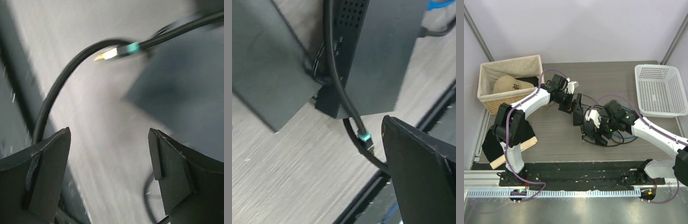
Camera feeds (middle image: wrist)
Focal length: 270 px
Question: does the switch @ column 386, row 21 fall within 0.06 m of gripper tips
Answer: no

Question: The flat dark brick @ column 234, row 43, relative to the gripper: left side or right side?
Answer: left

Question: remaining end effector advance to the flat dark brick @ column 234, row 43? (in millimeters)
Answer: roughly 43 mm

